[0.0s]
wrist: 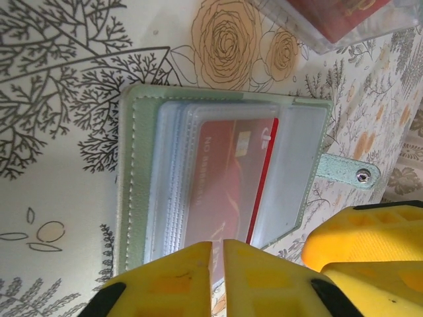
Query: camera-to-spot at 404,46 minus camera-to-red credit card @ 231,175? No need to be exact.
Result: 18 cm.
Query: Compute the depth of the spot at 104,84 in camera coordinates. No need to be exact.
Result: 7 cm.
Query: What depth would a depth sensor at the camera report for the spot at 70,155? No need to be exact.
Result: 7 cm.
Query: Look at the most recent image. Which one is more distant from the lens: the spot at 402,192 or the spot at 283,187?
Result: The spot at 402,192.
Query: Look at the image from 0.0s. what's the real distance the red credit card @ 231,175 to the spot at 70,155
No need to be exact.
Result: 6 cm.
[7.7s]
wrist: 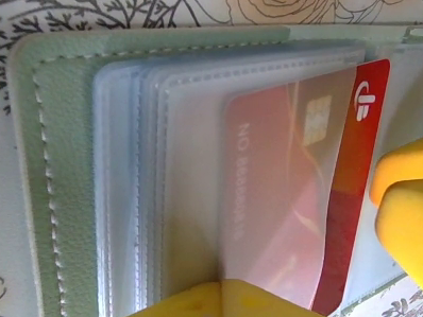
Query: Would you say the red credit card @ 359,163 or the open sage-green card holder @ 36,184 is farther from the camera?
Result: The red credit card.
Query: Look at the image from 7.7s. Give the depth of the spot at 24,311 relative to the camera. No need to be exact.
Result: 8 cm.
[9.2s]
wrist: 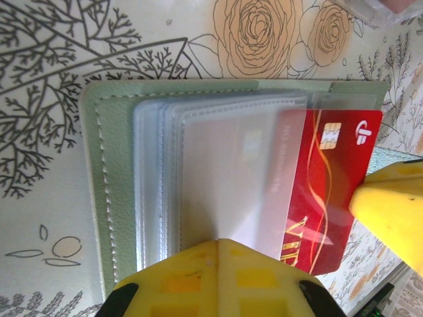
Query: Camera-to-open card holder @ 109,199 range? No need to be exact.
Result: 7 cm.
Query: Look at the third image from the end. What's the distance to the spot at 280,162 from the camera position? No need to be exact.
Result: 15 cm.
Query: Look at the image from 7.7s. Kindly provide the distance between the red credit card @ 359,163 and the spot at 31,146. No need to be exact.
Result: 9 cm.
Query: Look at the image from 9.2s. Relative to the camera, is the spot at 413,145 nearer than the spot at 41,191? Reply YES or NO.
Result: NO.
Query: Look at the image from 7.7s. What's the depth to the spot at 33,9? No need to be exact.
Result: 6 cm.
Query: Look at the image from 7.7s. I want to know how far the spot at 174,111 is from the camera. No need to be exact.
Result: 7 cm.
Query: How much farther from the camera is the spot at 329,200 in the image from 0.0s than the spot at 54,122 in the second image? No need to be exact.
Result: 21 cm.
